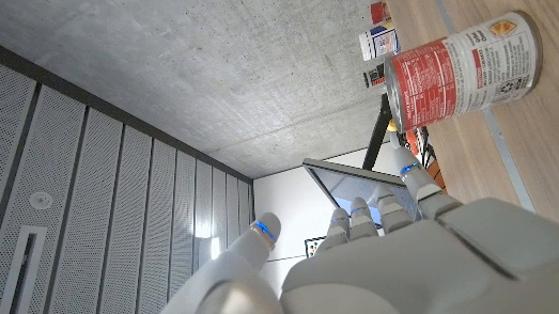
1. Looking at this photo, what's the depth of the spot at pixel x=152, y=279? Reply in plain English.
Close to 1.496 m.
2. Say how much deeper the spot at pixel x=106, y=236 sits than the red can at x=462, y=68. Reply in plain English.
Close to 1.175 m.
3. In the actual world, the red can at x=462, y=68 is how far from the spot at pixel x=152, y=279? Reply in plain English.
Roughly 1.776 m.
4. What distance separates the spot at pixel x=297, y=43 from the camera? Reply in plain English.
It's about 1.259 m away.
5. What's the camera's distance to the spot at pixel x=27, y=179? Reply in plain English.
About 1.149 m from the camera.
